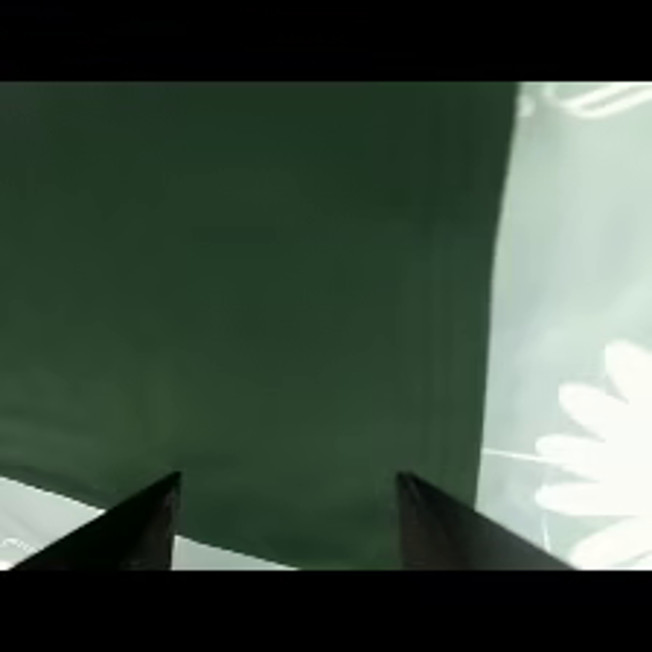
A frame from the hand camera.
[request] From the camera's point of view, is the surface at (199, 339) more than 0.1 m away? Write 1 for yes and 0 for no.
[reply] 1
[request] From the camera, how far is the surface at (502, 211)? In meters, please. A rough figure will do. Digits only.
[reply] 0.19
[request] How far is the surface at (149, 537) from where the picture was taken? In meters, please. A rough figure will do. Digits only.
[reply] 0.16
